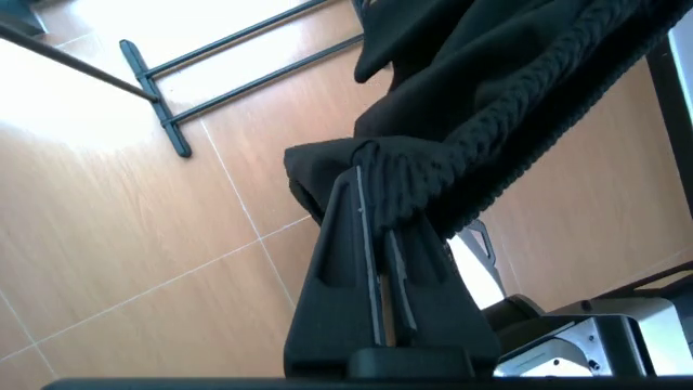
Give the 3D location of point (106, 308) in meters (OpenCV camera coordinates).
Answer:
(-0.786, 0.381, 1.190)

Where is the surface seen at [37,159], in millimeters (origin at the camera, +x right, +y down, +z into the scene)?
(-940, -110, 1101)

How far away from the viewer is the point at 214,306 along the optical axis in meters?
1.23

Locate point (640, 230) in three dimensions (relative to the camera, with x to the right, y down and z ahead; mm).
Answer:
(1179, 138, 1374)

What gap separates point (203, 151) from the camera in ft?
3.79

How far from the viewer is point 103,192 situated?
1133mm

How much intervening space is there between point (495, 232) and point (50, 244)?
59.70 inches

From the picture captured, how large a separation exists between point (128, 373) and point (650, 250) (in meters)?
2.01

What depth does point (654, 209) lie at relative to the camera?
1373mm

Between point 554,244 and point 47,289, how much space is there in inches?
70.30

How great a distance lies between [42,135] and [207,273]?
65.8 centimetres

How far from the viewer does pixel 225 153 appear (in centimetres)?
116.4

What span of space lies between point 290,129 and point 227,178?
0.26 metres

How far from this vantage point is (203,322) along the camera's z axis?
1.23m

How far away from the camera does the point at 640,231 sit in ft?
4.51

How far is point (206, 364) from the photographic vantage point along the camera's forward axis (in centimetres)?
125.3

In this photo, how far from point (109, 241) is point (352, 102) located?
91.4 cm

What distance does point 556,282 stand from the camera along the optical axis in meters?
1.35
